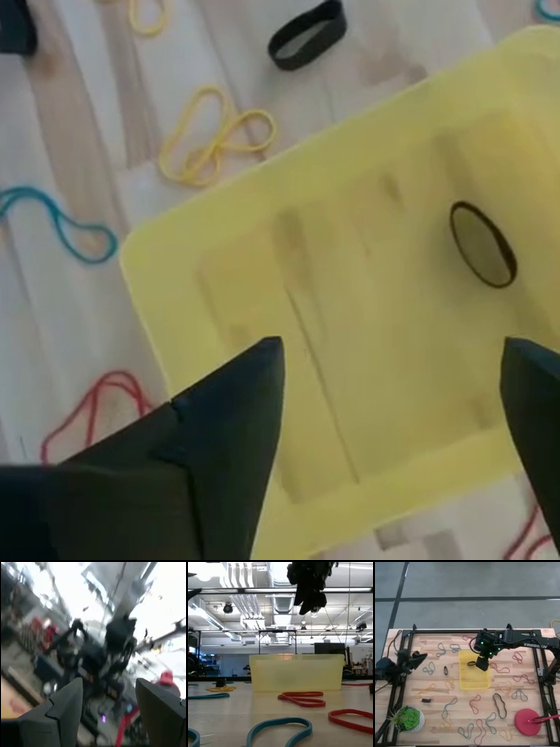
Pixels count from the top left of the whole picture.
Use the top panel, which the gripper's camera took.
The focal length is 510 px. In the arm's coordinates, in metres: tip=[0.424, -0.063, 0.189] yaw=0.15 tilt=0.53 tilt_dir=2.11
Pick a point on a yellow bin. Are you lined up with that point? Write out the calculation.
Yellow bin: at (249, 265)
Spot straight below the gripper: (443, 351)
Gap right in the picture ≈ -0.120 m
Gap up in the picture ≈ 0.055 m
Picture right, in the arm's axes = (cos(yaw), sin(yaw)) = (cos(0.15), sin(0.15)) = (0.989, 0.149)
Picture up, in the arm's axes = (-sin(yaw), cos(yaw)) = (-0.149, 0.989)
Move = gap right × picture right + gap up × picture up = -0.120 × (0.989, 0.149) + 0.055 × (-0.149, 0.989) = (-0.127, 0.037) m
Goal = tip + move = (0.424, -0.063) + (-0.127, 0.037) = (0.297, -0.026) m
Distance to move = √((-0.127)² + 0.037²) = 0.132 m
Lined up (within 0.02 m)? 0.132 ≥ 0.02, so no
